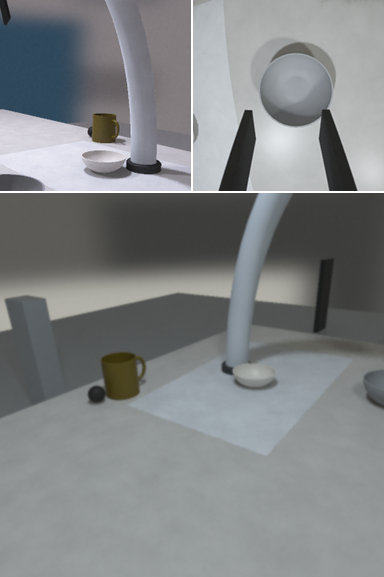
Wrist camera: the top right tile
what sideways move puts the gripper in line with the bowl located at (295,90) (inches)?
right: 0.8 inches
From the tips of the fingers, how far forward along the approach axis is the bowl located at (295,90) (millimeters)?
275 millimeters
